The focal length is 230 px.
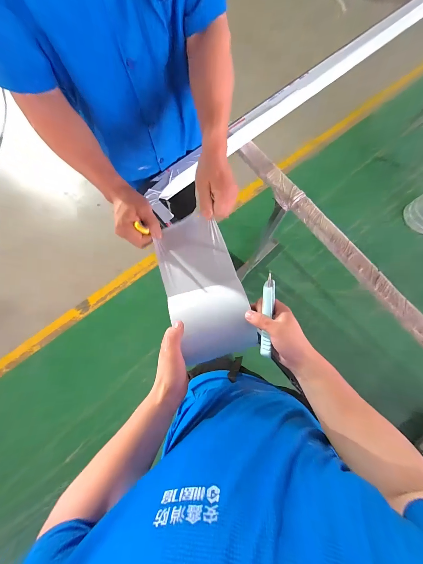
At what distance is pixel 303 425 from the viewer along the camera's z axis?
0.35 metres

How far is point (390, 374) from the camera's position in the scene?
1.53 meters

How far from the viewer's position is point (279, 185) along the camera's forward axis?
0.79 m

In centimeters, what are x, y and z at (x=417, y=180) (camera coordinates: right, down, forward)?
(155.5, -76.8, 170.4)

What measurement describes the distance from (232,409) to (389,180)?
7.504 ft

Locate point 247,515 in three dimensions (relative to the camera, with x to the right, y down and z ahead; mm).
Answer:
(30, 199, 192)

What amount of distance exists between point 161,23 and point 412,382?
2.01 metres

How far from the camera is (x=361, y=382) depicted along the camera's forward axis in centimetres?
170.4

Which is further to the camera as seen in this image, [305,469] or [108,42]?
[108,42]

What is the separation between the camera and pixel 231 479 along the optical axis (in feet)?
0.74

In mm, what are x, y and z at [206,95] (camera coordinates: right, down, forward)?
(-9, -355, 429)

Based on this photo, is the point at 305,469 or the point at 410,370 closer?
the point at 305,469

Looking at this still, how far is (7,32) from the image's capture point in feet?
1.20

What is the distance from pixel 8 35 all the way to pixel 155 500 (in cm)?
68.8

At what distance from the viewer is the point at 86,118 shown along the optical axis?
1.718ft

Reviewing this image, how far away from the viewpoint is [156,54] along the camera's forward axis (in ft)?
1.47

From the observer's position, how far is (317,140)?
191.4 cm

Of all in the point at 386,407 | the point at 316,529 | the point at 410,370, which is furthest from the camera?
the point at 386,407

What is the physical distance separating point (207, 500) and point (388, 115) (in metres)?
2.43

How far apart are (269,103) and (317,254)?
1.18 metres

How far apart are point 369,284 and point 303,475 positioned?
66.6 cm

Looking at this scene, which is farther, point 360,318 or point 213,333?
point 360,318

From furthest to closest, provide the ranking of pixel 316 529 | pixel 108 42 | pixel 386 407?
pixel 386 407 → pixel 108 42 → pixel 316 529
